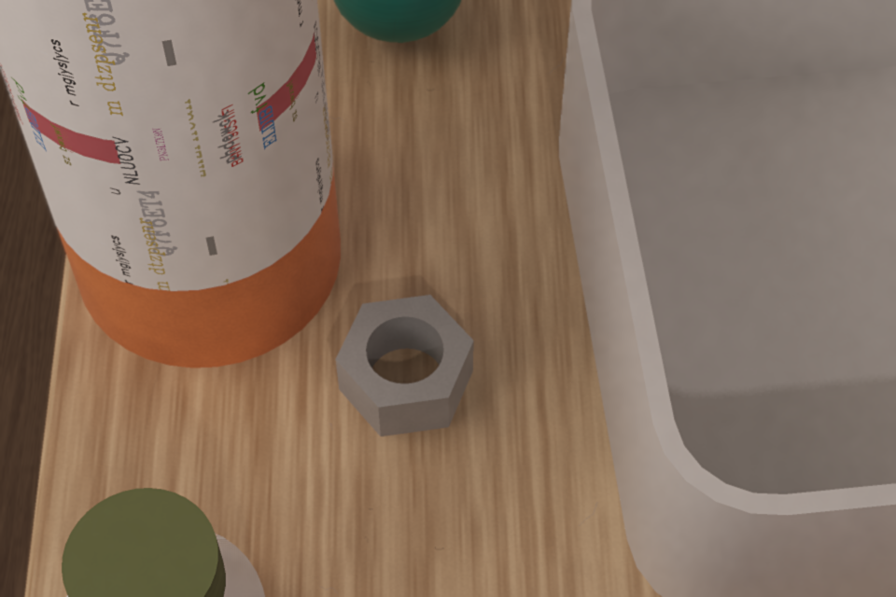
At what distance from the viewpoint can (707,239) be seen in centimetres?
47.7

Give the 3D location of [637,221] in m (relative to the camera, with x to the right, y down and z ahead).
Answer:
(0.055, -0.022, 0.480)

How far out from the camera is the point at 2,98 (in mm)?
1389

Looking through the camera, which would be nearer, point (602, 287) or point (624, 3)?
point (602, 287)

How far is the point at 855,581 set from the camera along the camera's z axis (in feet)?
1.322

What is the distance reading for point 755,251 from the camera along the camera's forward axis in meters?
0.475

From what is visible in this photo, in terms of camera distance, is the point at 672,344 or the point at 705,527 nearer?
the point at 705,527

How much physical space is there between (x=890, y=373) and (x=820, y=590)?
76 millimetres

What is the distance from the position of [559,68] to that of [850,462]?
0.507ft

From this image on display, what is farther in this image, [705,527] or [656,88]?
[656,88]

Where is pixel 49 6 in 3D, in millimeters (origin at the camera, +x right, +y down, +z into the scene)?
(-81, -59, 336)

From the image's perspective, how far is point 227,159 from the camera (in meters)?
0.384

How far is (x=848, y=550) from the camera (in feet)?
1.265

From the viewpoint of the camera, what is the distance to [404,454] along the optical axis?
0.444 m

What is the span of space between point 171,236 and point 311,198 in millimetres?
40

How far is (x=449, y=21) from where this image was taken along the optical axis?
20.64 inches

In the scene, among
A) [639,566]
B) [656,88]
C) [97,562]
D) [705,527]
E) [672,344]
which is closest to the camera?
[97,562]

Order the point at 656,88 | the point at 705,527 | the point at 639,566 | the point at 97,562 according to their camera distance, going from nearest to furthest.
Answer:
the point at 97,562, the point at 705,527, the point at 639,566, the point at 656,88

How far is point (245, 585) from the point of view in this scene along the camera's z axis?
34.1cm

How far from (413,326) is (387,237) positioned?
0.040 metres

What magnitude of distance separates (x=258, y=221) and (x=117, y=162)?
4.4 centimetres

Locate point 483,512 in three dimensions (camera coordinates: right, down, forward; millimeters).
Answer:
(9, 56, 435)

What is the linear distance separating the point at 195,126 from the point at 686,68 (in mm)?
185
